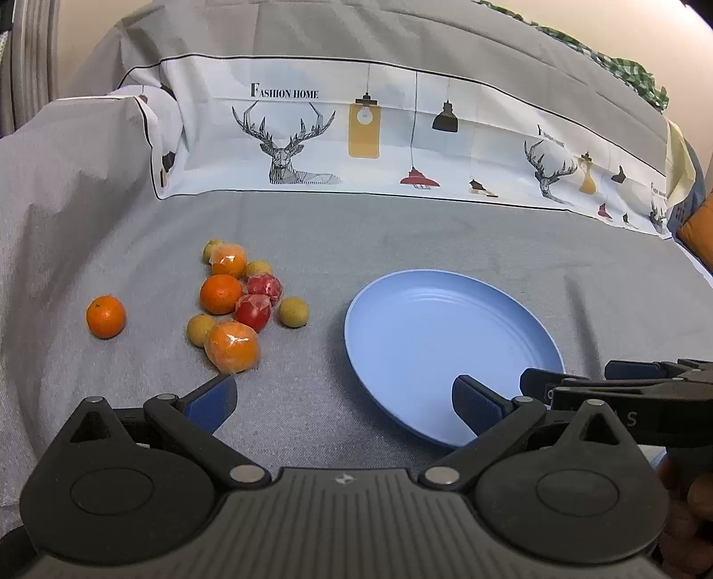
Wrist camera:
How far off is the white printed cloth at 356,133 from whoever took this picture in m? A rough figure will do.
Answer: 0.58 meters
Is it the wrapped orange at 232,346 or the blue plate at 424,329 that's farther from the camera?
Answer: the blue plate
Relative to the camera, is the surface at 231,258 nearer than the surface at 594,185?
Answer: yes
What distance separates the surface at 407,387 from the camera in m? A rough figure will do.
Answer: 0.25 meters
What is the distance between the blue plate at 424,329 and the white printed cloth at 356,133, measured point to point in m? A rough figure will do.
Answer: 0.45 meters
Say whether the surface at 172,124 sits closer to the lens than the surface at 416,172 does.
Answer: yes
